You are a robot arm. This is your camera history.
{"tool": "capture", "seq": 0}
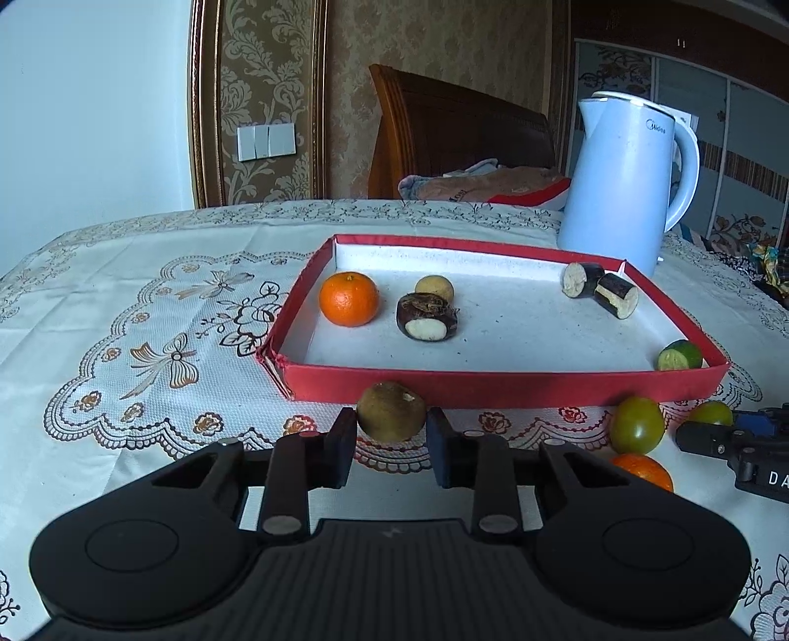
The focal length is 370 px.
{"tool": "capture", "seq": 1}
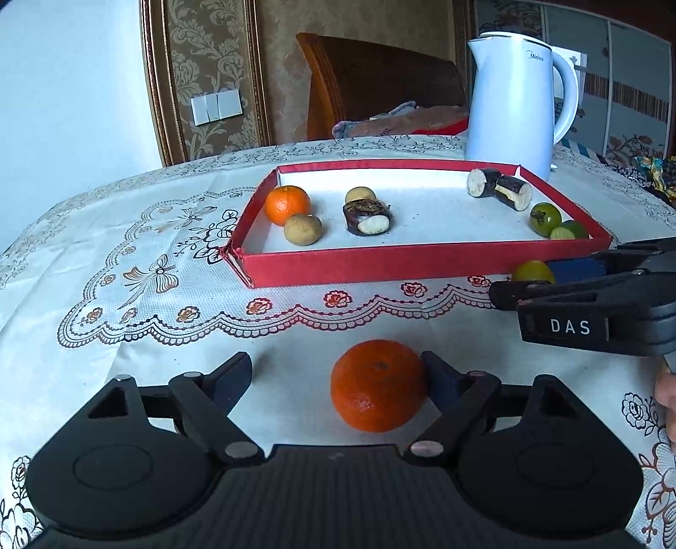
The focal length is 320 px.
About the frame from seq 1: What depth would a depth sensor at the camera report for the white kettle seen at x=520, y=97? 34.2 cm
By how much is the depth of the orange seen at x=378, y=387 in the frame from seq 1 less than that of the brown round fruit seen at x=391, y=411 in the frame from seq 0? 2.7 cm
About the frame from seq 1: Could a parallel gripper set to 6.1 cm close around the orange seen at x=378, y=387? yes
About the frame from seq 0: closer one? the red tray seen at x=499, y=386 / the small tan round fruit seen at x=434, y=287 the red tray
